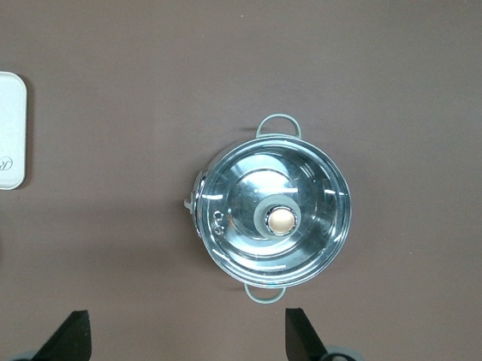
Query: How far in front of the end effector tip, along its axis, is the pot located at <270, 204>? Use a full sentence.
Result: Along the gripper's pointing direction, the pot located at <270, 204> lies ahead of the fingertips by 12.5 inches.
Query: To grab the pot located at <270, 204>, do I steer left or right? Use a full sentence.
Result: The lateral correction needed for the pot located at <270, 204> is to the right.
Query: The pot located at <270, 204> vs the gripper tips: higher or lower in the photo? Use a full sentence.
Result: The pot located at <270, 204> is higher in the photo.
